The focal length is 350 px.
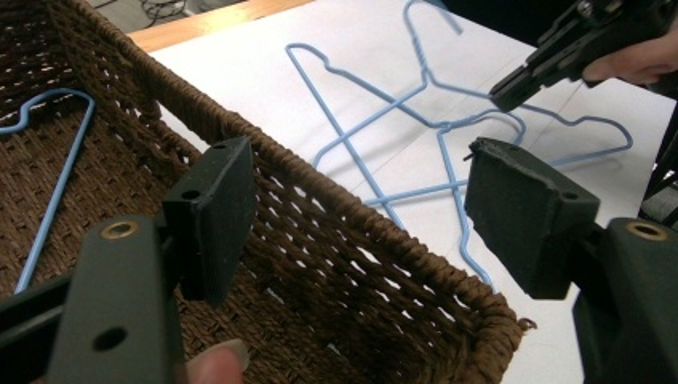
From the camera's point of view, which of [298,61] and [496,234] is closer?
[496,234]

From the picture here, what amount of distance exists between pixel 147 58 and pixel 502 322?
0.715 feet

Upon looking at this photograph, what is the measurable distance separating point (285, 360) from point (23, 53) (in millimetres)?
314

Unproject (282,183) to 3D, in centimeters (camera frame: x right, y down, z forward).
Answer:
(-2.6, -0.4, 16.2)

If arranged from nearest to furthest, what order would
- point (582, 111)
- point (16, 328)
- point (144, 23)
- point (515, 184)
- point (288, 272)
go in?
point (16, 328) → point (515, 184) → point (288, 272) → point (582, 111) → point (144, 23)

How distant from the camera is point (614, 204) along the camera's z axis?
32.2 cm

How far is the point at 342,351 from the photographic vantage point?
0.670ft

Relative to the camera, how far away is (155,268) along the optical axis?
2.48 inches

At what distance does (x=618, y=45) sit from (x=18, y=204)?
1.512ft

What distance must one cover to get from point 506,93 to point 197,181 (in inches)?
12.77

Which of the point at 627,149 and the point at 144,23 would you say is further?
the point at 144,23

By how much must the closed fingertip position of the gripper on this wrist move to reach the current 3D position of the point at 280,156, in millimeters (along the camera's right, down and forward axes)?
(-30, -11, 44)

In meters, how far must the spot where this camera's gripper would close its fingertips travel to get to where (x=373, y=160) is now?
0.218

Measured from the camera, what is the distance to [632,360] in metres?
0.053

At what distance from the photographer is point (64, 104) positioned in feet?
1.023

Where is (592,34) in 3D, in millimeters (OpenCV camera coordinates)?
(201, -125, 273)

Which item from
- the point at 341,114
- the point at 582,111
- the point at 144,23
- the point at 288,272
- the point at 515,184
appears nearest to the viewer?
the point at 515,184

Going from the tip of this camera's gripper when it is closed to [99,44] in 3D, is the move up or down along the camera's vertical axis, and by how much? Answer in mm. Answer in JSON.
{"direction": "up", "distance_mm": 94}

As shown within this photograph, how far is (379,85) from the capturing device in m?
0.408

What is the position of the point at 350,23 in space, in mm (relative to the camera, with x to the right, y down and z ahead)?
(18, -250, 511)

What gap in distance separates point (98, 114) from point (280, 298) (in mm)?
245

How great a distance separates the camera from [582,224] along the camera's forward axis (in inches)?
2.98

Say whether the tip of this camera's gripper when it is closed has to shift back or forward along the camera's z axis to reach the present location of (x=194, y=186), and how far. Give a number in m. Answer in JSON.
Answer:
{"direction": "back", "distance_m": 0.027}

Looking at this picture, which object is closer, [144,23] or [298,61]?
[298,61]

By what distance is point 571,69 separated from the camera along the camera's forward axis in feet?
0.947

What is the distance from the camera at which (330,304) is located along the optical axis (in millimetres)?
179

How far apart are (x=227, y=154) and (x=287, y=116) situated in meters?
0.264
